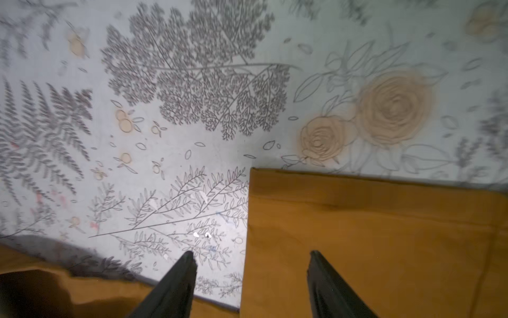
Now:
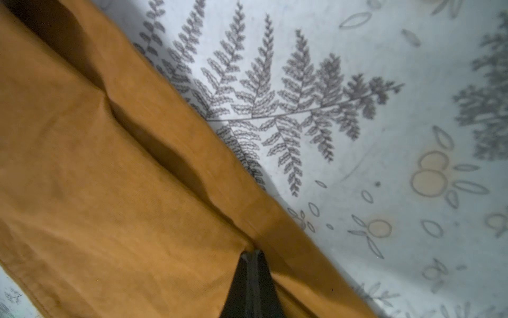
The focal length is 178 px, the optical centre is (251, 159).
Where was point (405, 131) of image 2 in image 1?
[104, 107]
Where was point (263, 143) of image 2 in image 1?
[63, 140]
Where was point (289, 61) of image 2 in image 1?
[51, 97]
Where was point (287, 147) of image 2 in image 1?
[72, 137]
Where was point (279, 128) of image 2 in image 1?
[64, 129]
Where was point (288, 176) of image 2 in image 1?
[81, 152]
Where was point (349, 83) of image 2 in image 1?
[75, 96]
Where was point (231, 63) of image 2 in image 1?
[31, 108]
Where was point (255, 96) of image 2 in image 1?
[48, 118]
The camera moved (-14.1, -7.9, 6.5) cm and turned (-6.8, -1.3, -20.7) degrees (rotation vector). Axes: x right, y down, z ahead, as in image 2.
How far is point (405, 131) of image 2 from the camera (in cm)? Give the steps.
Same point in image 1: (104, 107)
Lens distortion: small
Without the rotation = (104, 107) rotated by (6.8, 1.3, 20.7) degrees = (135, 34)
Disparity in x = 135 - 405 = -270 px
Pixels from centre = 135 - 251 = -116 px
Depth = (focal length * move right - pixels from centre * move ahead) / disparity = (178 * (-14.1) - (-116) * 6.5) / (-270) = (-2509.8 - (-754)) / (-270) = -1755.8 / (-270) = 6.5 cm
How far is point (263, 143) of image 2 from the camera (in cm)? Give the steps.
Same point in image 1: (63, 140)
Lens distortion: small
Without the rotation = (63, 140) rotated by (6.8, 1.3, 20.7) degrees = (86, 53)
Disparity in x = 86 - 263 = -177 px
Pixels from centre = 86 - 251 = -165 px
Depth = (focal length * move right - pixels from centre * move ahead) / disparity = (178 * (-14.1) - (-165) * 6.5) / (-177) = (-2509.8 - (-1072.5)) / (-177) = -1437.3 / (-177) = 8.1 cm
